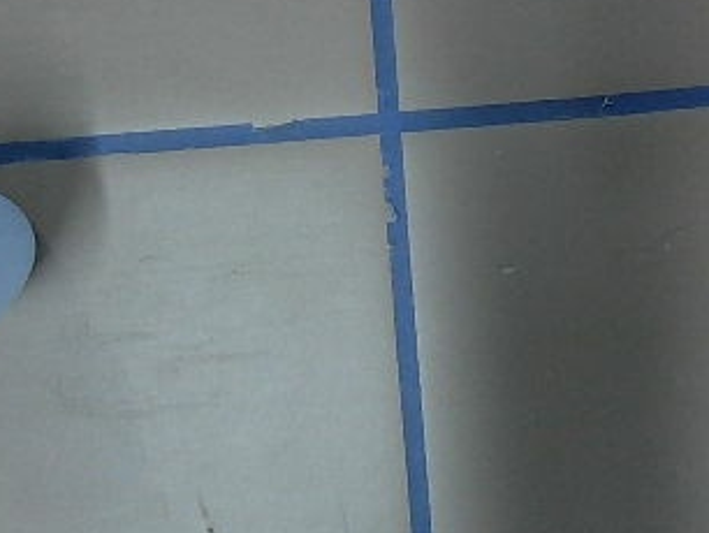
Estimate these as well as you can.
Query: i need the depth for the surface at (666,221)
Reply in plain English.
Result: Looks like 0.496 metres.
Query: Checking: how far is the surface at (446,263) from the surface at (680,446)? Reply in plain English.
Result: It's about 0.144 metres.
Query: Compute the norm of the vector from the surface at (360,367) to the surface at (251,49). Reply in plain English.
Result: It's about 0.158 metres.
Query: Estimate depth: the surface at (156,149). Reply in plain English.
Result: Roughly 0.505 metres from the viewpoint.
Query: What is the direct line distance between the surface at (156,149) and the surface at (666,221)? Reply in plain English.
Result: My estimate is 0.241 metres.
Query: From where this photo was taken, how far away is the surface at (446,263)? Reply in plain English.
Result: Maybe 0.506 metres.
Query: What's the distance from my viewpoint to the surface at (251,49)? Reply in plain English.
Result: Maybe 0.495 metres.
